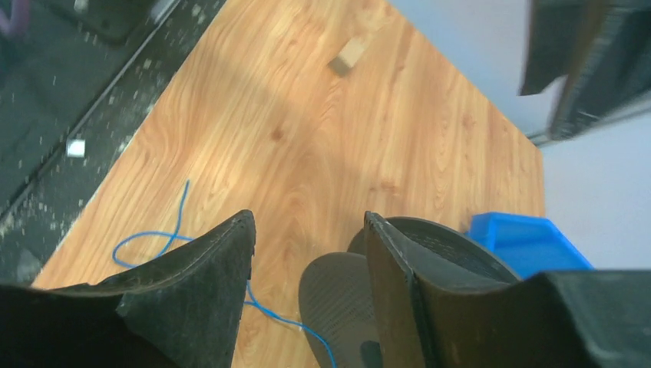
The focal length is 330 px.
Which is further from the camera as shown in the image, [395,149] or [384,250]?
[395,149]

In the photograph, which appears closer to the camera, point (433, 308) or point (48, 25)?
point (433, 308)

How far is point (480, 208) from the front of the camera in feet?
1.809

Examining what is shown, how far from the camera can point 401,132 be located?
483 millimetres

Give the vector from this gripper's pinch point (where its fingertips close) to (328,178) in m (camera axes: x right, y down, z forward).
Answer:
(0.014, -0.022, 0.236)

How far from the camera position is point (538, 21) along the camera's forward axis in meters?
0.206

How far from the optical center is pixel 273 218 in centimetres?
33.3

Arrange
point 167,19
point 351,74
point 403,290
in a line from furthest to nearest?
point 351,74
point 167,19
point 403,290

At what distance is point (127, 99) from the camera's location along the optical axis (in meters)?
0.288

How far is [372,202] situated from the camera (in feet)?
1.363

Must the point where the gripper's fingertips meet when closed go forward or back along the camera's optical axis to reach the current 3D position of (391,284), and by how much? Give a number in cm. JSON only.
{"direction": "back", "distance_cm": 5.0}

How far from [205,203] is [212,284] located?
0.711ft

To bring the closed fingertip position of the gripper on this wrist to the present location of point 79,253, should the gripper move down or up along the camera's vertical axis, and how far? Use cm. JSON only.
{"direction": "down", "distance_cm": 3.4}

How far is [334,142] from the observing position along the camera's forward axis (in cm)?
40.5

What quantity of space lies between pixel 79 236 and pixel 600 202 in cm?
79.5

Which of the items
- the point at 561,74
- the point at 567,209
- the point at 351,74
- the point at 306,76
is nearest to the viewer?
the point at 561,74

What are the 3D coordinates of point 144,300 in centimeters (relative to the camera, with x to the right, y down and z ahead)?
(-3.3, 2.2, 6.1)

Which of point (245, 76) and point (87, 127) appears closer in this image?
point (87, 127)

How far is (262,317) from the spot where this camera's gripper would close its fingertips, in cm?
19.1

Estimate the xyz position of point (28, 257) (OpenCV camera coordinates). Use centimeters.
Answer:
(-20.1, 5.2, 22.3)

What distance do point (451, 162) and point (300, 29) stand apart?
0.311 meters

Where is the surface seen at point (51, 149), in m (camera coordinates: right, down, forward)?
(-0.201, -0.024, 0.242)

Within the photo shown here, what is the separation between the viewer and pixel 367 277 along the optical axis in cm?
22.2

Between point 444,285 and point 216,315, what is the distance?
0.067 meters

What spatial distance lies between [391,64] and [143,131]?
376mm

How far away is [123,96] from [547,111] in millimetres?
780

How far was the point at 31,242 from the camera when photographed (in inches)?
8.90
